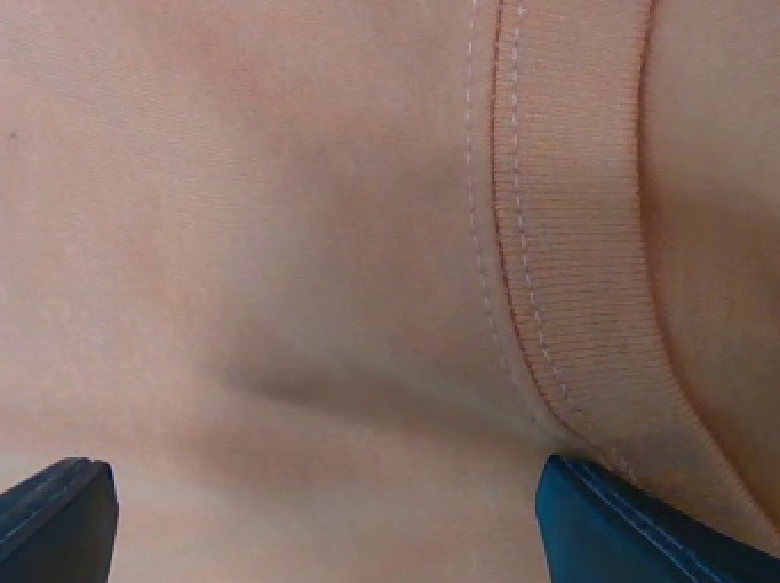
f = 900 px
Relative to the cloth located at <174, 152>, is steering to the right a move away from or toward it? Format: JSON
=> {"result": "away from"}
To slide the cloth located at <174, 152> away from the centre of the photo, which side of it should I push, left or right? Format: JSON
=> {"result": "right"}
